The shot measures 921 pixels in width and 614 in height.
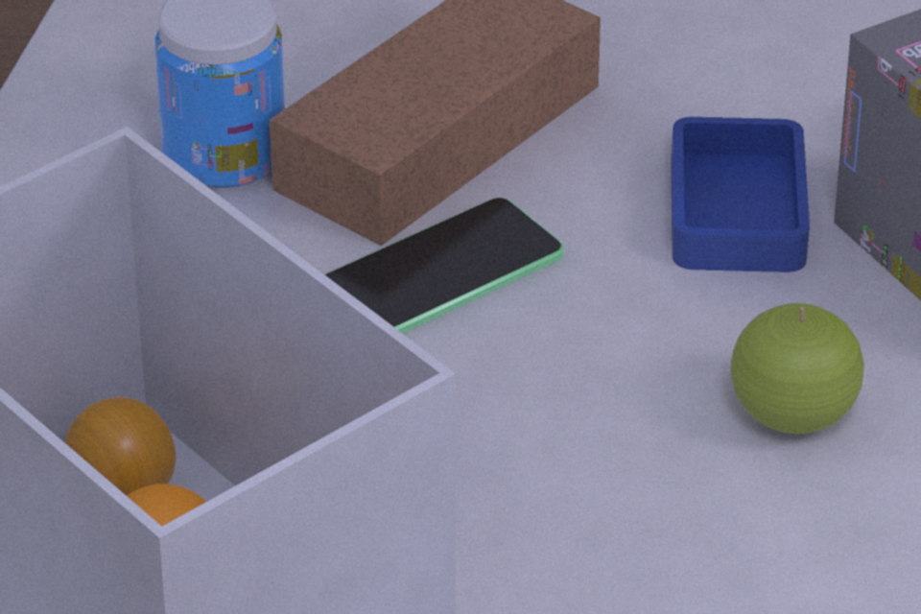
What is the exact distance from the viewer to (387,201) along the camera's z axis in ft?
7.433

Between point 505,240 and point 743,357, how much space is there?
23.7 cm

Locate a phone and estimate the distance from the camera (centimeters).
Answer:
[449,264], 225.6 centimeters

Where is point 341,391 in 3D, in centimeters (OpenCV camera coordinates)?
(-6.8, 4.8, 193.7)

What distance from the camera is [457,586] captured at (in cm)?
202.8

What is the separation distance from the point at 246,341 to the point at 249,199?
337mm

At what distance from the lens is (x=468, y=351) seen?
219.8cm

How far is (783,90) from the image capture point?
2424 millimetres

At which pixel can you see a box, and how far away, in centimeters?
[432, 109], 230.1 centimeters

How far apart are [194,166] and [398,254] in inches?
6.45

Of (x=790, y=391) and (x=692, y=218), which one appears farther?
(x=692, y=218)

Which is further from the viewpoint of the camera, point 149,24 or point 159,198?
point 149,24

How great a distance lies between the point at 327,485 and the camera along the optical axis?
1813 mm

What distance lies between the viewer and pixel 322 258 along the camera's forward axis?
227.4 cm

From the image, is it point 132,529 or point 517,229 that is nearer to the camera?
point 132,529

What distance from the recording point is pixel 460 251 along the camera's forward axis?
2.266 metres

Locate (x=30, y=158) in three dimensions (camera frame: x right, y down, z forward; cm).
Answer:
(-29.9, -10.3, 236.1)

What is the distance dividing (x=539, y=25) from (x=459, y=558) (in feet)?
1.592

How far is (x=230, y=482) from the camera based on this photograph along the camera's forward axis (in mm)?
2096
